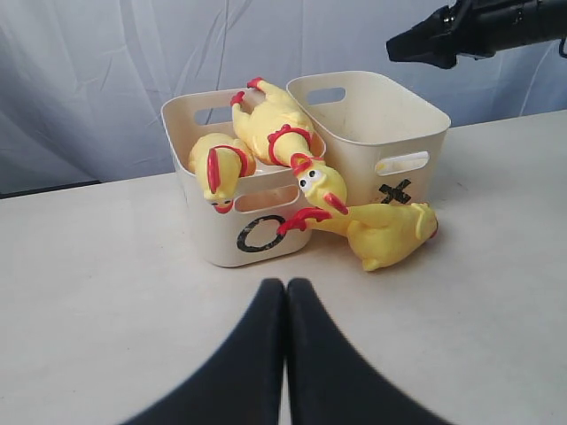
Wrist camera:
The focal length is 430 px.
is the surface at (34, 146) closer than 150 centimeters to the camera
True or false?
true

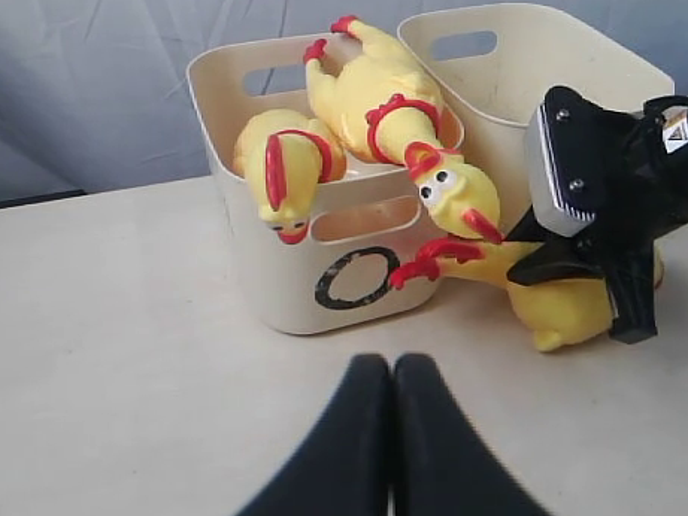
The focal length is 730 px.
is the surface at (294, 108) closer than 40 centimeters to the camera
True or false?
false

